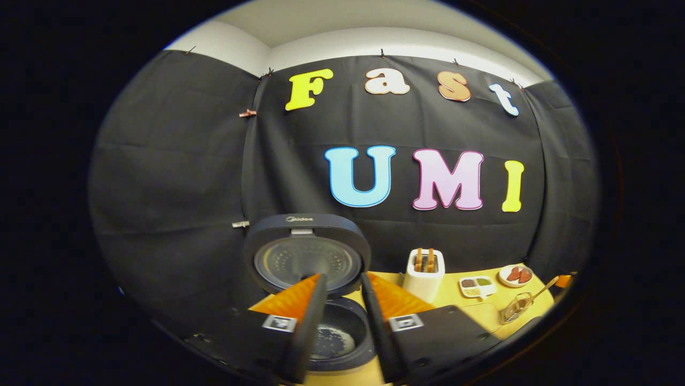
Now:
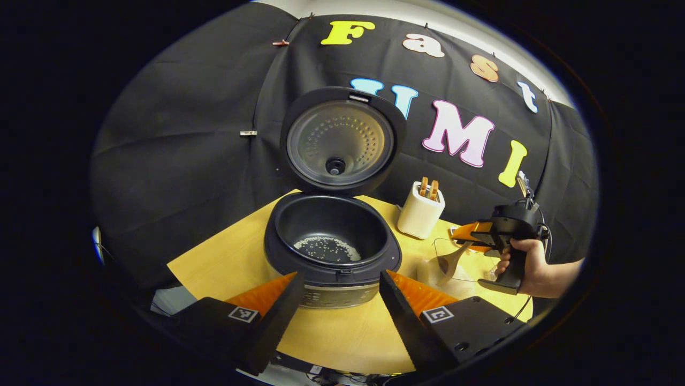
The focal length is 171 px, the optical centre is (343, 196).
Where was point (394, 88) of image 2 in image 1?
[369, 151]
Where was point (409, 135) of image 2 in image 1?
[397, 202]
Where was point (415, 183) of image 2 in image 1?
[412, 253]
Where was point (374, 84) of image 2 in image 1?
[348, 152]
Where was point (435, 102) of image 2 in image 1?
[416, 153]
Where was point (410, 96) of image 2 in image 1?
[388, 156]
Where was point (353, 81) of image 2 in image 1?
[327, 154]
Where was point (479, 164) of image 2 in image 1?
[478, 204]
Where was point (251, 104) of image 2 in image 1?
[236, 191]
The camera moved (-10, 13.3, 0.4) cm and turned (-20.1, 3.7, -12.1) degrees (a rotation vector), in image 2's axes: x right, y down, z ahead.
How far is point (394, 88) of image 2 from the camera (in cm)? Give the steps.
Match in image 1: (369, 151)
Lens distortion: too large to triangulate
Estimated depth ~ 64.1 cm
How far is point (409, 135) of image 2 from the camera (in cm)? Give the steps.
Match in image 1: (397, 202)
Lens distortion: too large to triangulate
Estimated depth ~ 72.1 cm
